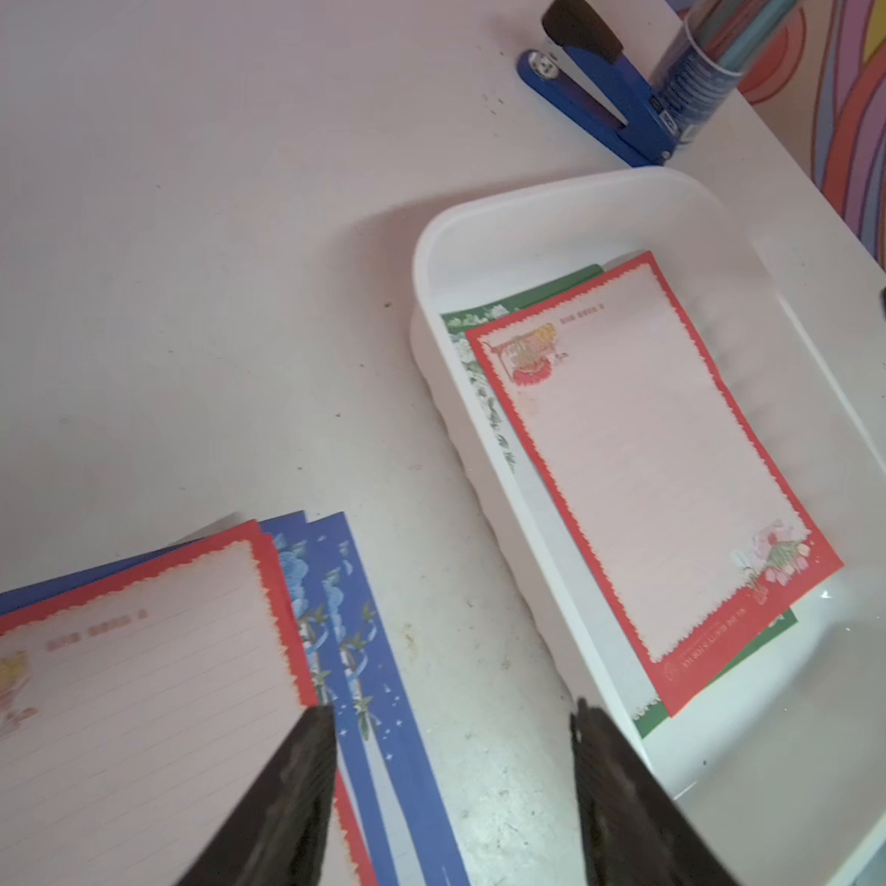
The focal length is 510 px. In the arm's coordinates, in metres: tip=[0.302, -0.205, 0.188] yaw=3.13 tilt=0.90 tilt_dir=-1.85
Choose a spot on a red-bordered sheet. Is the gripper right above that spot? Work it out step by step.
Red-bordered sheet: at (33, 759)
Where the gripper would land: (338, 699)
Gap right in the picture ≈ -0.120 m
Gap up in the picture ≈ -0.018 m
Picture right, in the arm's axes = (cos(yaw), sin(yaw)) = (cos(3.13), sin(3.13)) = (-1.000, 0.012)
Picture up, in the arm's axes = (-sin(yaw), cos(yaw)) = (-0.012, -1.000)
Move = gap right * picture right + gap up * picture up = -0.120 * (-1.000, 0.012) + (-0.018) * (-0.012, -1.000) = (0.120, 0.017) m
Goal = tip + move = (0.302, -0.205) + (0.120, 0.017) = (0.422, -0.188) m
Length of the move = sqrt(0.120^2 + 0.017^2) = 0.121 m
Lined up (within 0.02 m)? 0.121 >= 0.02, so no
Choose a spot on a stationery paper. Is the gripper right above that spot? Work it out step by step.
Stationery paper: at (703, 546)
Where the gripper would land: (338, 699)
Gap right in the picture ≈ 0.231 m
Gap up in the picture ≈ 0.082 m
Picture right, in the arm's axes = (cos(yaw), sin(yaw)) = (cos(3.13), sin(3.13)) = (-1.000, 0.012)
Picture up, in the arm's axes = (-sin(yaw), cos(yaw)) = (-0.012, -1.000)
Move = gap right * picture right + gap up * picture up = 0.231 * (-1.000, 0.012) + 0.082 * (-0.012, -1.000) = (-0.232, -0.079) m
Goal = tip + move = (0.302, -0.205) + (-0.232, -0.079) = (0.070, -0.284) m
Length of the move = sqrt((-0.232)^2 + (-0.079)^2) = 0.245 m
Lined up (within 0.02 m)? 0.245 >= 0.02, so no
